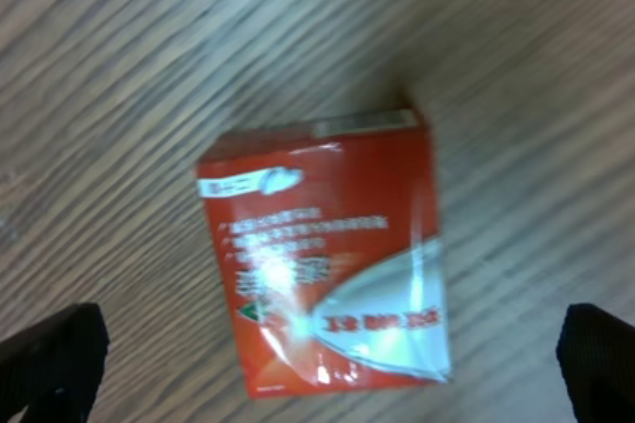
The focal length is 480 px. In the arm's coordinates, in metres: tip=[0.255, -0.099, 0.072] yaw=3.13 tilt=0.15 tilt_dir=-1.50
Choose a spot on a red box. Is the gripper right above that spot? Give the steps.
Red box: pixel (318, 187)
Where the gripper would land: (328, 225)
Gap right in the picture ~ -0.003 m
Gap up in the picture ~ 0.012 m
Picture right, in the arm's axes = (cos(yaw), sin(yaw)) = (cos(3.13), sin(3.13)) = (-1.000, 0.012)
Picture up, in the arm's axes = (-sin(yaw), cos(yaw)) = (-0.012, -1.000)
Move = gap right * picture right + gap up * picture up = -0.003 * (-1.000, 0.012) + 0.012 * (-0.012, -1.000) = (0.003, -0.012) m
Target = tip + move = (0.255, -0.099) + (0.003, -0.012) = (0.258, -0.111) m
Distance to move = sqrt(0.003**2 + (-0.012)**2) = 0.012 m
Lined up (within 0.02 m)? 0.012 < 0.02, so yes
